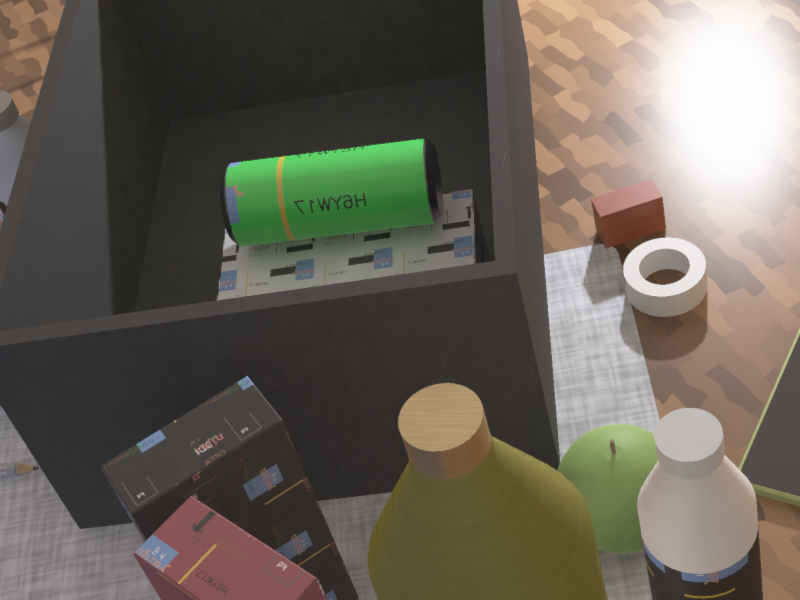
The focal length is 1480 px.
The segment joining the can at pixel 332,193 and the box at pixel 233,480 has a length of 24 cm.
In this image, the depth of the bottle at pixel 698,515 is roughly 66 cm.
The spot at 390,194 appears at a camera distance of 90 cm.
